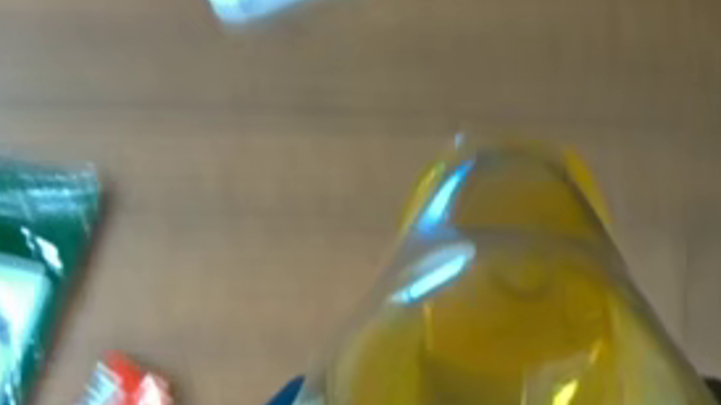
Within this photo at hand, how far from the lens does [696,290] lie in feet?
1.272

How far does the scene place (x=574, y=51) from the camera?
0.401 meters

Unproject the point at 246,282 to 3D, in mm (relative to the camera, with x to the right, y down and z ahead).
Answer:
(-47, 34, 390)

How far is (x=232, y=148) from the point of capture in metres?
0.395

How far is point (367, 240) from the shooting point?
392mm

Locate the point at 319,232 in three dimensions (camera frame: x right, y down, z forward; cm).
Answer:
(-1.6, 1.3, 39.2)

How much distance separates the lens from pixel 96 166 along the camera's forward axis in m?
0.394

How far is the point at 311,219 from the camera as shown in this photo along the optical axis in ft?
1.289

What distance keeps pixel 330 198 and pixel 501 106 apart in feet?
0.295

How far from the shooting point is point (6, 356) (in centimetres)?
37.1

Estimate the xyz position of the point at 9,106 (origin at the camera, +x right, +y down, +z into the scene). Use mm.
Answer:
(-149, -43, 396)

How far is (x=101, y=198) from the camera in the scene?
392mm

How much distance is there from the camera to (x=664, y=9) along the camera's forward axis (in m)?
0.404

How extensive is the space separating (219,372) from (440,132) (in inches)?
5.52
